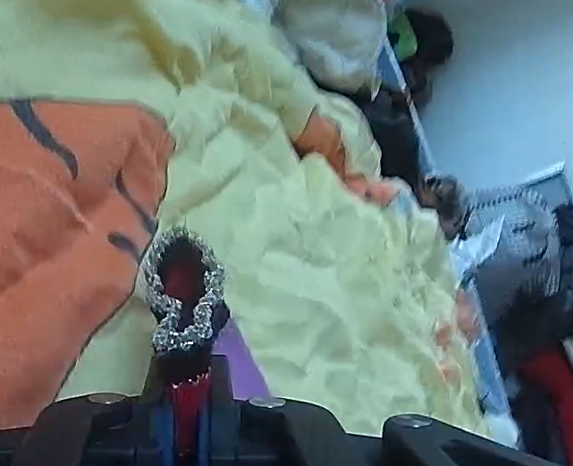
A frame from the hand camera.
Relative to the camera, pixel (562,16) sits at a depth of 2.816 m.
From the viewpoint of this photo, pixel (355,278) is 0.445 m away.
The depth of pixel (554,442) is 1.997 m.
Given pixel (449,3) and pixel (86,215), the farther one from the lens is pixel (449,3).
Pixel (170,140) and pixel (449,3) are 2.937 m apart.
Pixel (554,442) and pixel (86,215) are 2.156 m apart.
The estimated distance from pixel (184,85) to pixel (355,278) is 0.206 m.
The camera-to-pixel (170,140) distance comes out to 0.255 m.
